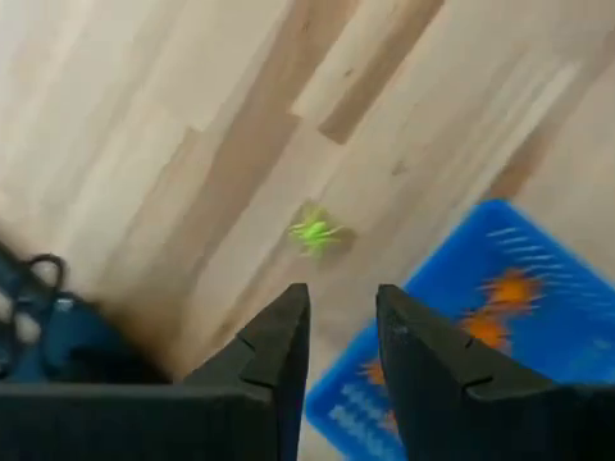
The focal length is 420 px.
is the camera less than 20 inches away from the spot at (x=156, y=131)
yes
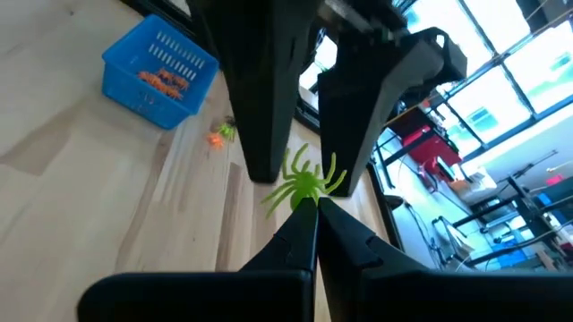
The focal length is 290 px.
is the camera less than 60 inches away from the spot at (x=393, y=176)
no
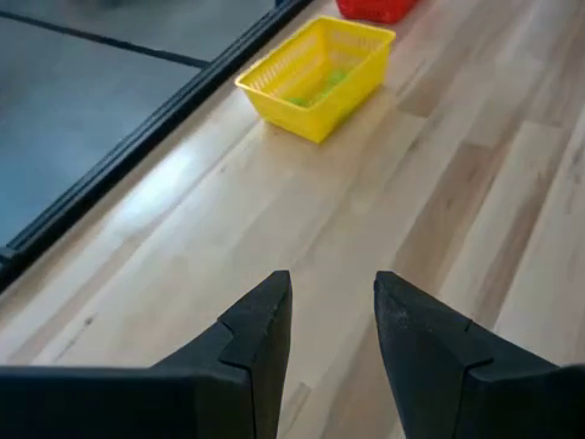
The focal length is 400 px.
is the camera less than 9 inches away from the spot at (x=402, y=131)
no
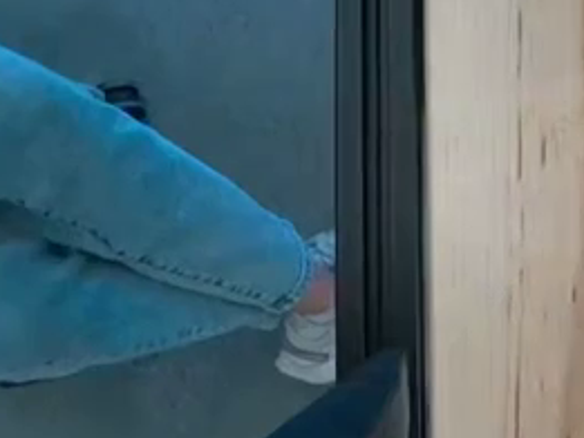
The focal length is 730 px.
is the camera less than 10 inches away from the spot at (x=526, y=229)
yes
